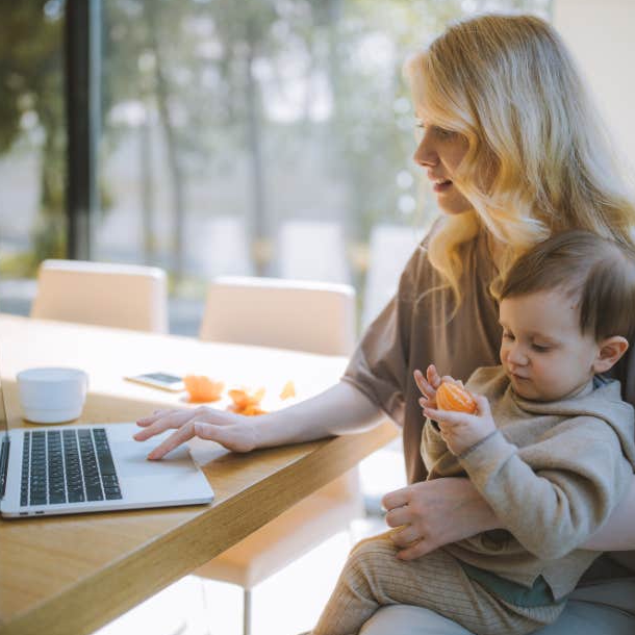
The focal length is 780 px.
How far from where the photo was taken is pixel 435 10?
3.10 meters

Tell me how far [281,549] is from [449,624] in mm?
566

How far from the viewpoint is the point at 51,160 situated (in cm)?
412

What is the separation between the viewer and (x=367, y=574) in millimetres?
1156

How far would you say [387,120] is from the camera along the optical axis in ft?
10.8

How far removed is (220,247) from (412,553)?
273 cm

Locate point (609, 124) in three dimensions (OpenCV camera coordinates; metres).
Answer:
(0.50, -0.33, 1.34)

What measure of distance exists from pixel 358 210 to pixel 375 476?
3.79ft

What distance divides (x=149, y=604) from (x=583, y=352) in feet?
5.72

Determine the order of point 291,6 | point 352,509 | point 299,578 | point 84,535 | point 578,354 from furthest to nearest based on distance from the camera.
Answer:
point 291,6 > point 299,578 > point 352,509 > point 578,354 > point 84,535

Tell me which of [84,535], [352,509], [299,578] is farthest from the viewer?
[299,578]

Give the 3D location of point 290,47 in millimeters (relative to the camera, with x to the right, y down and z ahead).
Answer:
(-117, -1188, 3421)

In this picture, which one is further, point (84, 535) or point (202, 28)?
point (202, 28)

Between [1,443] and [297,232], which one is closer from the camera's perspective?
[1,443]

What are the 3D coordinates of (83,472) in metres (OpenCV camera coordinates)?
(-0.33, 0.22, 1.10)

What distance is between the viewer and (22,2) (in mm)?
3945

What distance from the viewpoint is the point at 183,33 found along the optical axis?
3678mm

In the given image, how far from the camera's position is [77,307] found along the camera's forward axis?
8.80ft

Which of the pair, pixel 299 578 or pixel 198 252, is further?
pixel 198 252

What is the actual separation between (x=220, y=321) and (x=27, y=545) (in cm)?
150

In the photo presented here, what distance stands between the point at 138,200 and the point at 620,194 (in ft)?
9.83

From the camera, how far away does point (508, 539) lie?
111 cm

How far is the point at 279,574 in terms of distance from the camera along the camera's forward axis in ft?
8.63
